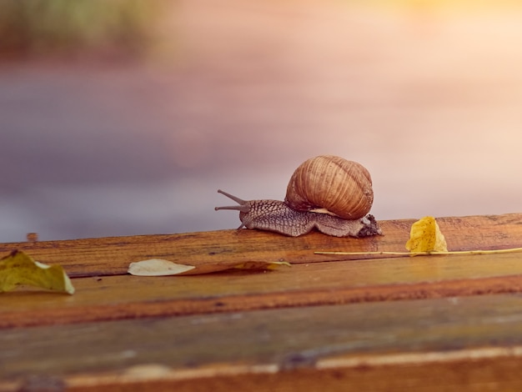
the snail shell real-world length ... 4 centimetres
length (the small leaf fragment @ column 193, row 270) ... 6 centimetres
